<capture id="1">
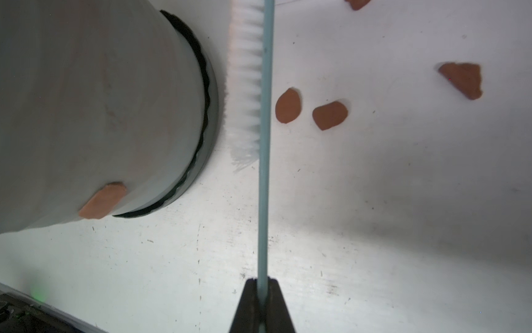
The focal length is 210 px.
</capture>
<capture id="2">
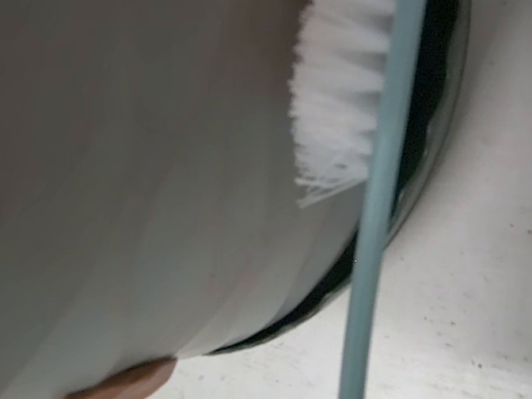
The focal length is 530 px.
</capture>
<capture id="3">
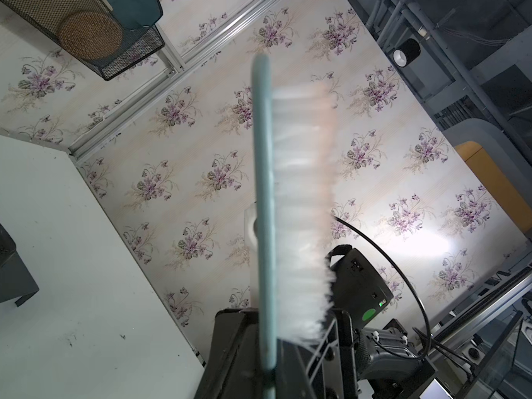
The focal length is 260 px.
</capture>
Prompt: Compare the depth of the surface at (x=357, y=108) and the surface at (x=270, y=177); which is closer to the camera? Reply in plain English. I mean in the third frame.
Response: Looks like the surface at (x=270, y=177).

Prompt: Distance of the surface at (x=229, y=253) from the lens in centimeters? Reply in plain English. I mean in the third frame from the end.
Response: 20.1 centimeters or so.

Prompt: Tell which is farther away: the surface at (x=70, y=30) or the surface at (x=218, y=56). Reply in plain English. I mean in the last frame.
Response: The surface at (x=218, y=56), I'd say.

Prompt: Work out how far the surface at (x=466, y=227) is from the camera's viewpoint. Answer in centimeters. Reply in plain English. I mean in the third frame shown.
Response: Roughly 78.9 centimeters.

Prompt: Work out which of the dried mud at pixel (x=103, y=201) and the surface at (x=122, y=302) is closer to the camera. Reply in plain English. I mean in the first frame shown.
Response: The nearer one is the dried mud at pixel (x=103, y=201).

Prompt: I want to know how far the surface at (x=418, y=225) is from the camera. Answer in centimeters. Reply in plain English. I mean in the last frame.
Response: I'd say 78.7 centimeters.

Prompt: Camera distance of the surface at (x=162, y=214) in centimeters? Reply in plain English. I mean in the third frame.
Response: The camera is 77.6 centimeters from the surface at (x=162, y=214).

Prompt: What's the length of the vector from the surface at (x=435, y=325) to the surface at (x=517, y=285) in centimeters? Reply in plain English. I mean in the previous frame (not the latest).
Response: Close to 2.8 centimeters.

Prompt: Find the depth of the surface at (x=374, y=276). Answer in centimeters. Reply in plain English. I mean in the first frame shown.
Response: About 16.5 centimeters.

